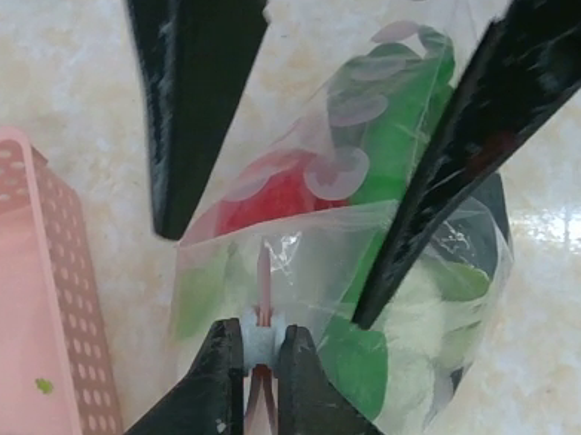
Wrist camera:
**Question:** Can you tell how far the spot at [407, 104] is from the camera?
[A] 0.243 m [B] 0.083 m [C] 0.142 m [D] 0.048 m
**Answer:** A

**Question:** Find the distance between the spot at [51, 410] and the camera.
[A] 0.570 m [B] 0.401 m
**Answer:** B

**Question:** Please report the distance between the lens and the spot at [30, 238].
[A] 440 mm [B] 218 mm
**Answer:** A

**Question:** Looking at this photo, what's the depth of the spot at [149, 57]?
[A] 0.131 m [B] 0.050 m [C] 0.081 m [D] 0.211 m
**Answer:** A

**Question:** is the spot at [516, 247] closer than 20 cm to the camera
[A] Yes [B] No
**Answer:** B

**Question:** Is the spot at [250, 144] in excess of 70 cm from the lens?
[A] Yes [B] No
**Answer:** B

